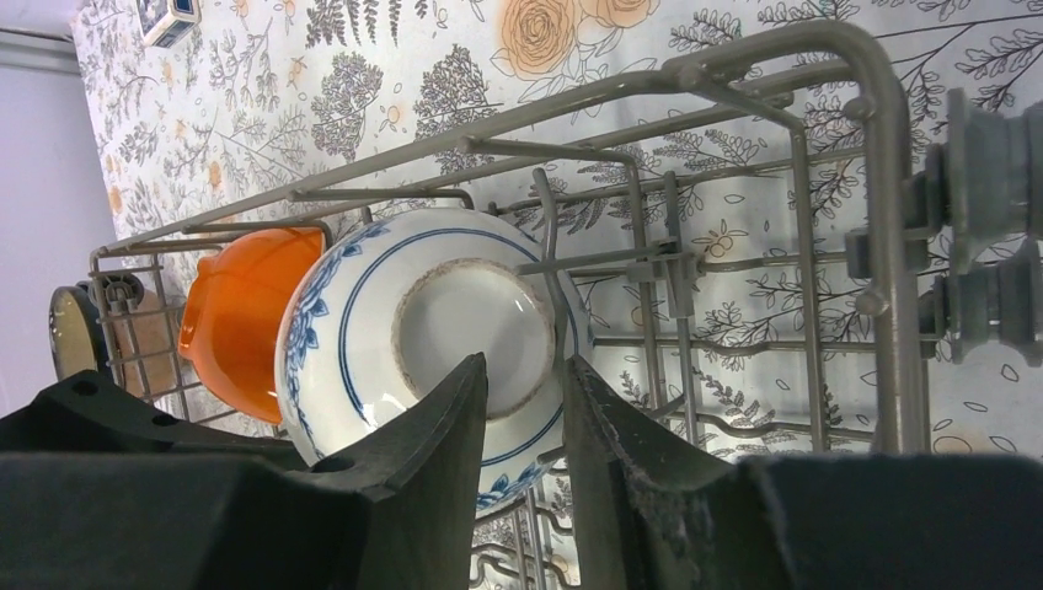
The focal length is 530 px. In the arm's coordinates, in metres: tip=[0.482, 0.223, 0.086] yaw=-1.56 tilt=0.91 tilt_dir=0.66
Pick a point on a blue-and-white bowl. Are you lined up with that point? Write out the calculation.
Blue-and-white bowl: at (432, 320)
Spot straight below the gripper: (579, 344)
Error right in the image ≈ -0.030 m
Error up in the image ≈ 0.010 m
Image right, in the arm's axes = (cos(yaw), sin(yaw)) = (cos(-1.56), sin(-1.56)) = (0.011, -1.000)
Image up, in the arm's axes = (-sin(yaw), cos(yaw)) = (1.000, 0.011)
Move = error right * image right + error up * image up = -0.030 * (0.011, -1.000) + 0.010 * (1.000, 0.011) = (0.010, 0.030) m
Target = tip + move = (0.482, 0.223) + (0.010, 0.030) = (0.492, 0.253) m
Distance to move = sqrt(0.010^2 + 0.030^2) = 0.032 m
Lined up (within 0.02 m)? 0.032 >= 0.02, so no
